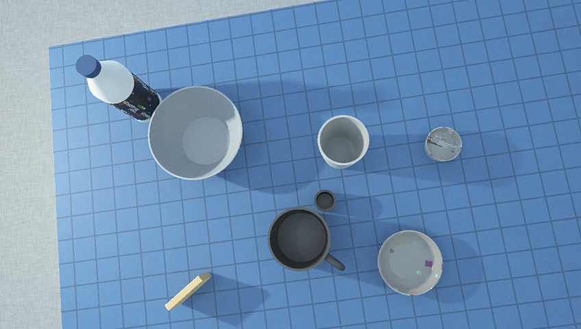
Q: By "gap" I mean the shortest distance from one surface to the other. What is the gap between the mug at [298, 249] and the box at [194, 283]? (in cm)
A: 12.2
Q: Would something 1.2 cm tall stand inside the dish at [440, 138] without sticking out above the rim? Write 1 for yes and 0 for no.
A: 1
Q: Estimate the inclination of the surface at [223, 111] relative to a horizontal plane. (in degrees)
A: 59
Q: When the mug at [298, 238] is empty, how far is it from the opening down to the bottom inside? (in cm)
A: 8.0
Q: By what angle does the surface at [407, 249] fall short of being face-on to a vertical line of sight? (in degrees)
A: 0
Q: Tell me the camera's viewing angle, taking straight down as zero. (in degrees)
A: 9
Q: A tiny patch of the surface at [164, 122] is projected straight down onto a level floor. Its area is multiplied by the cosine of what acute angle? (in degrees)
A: 66
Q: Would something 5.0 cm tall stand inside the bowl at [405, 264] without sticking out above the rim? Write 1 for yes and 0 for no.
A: 0
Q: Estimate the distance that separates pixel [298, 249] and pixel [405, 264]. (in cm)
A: 18.1
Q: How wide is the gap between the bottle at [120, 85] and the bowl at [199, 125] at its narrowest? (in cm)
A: 2.4
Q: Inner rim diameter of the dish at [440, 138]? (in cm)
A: 5.6
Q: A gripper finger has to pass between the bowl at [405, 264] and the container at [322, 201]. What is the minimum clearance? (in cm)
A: 9.9
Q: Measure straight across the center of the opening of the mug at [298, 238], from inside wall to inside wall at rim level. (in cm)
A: 9.0
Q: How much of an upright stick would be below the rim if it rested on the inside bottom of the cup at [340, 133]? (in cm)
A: 10.4
